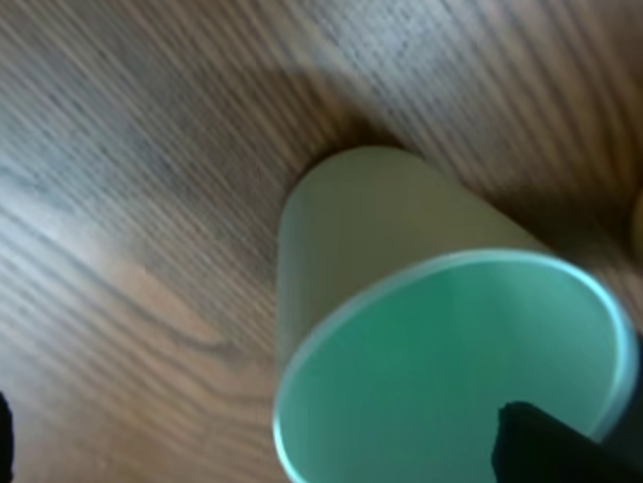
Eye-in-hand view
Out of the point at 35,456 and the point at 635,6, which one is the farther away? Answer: point at 35,456
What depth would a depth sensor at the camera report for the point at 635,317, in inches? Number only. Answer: 9.3
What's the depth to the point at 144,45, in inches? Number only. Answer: 6.0
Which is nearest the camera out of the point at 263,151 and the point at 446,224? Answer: point at 446,224
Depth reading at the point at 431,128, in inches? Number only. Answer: 7.1
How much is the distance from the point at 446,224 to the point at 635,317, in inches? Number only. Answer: 6.2
